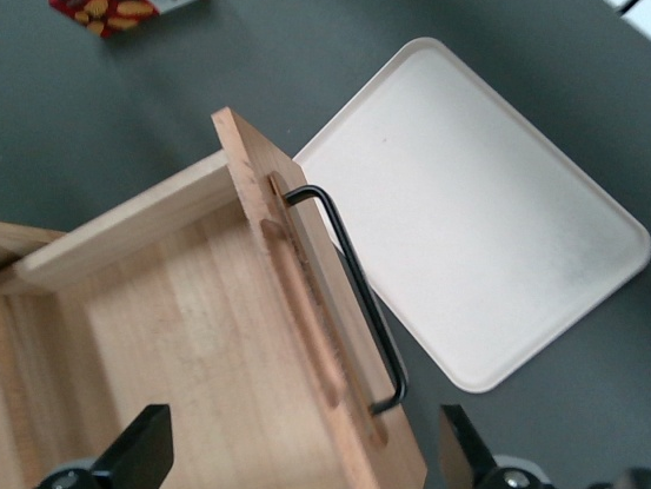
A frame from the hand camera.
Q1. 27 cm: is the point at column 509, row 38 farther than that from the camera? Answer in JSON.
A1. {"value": true}

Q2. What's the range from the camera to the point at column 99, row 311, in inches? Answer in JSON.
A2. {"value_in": 16.5}

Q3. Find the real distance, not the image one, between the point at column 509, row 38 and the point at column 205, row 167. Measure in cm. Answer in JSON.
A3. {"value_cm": 42.3}

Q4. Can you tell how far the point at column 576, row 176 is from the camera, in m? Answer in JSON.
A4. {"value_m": 0.515}

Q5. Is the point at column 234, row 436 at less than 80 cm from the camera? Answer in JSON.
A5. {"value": true}

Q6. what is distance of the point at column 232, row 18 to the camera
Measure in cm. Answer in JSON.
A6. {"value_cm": 67.0}

